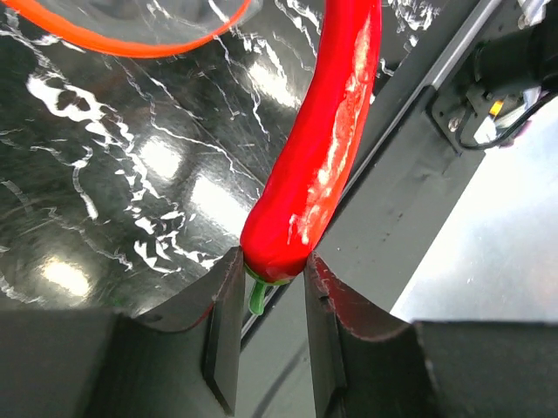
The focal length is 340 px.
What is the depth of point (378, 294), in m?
0.353
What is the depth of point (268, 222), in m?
0.130
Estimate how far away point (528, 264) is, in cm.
47.0
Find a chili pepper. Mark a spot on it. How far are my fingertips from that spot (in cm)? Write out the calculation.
Where the fingertips would meet: pixel (275, 256), depth ≈ 14.9 cm
Chili pepper: pixel (288, 221), depth ≈ 12.9 cm
Forward = object depth − fingertip depth = 12.9 − 14.9 = -2.0 cm
Right of the fingertips ≈ 0.5 cm
Down from the fingertips ≈ -1.6 cm
Distance = √(forward² + right² + down²) = √((-2.0)² + 0.5² + (-1.6)²) = 2.6 cm
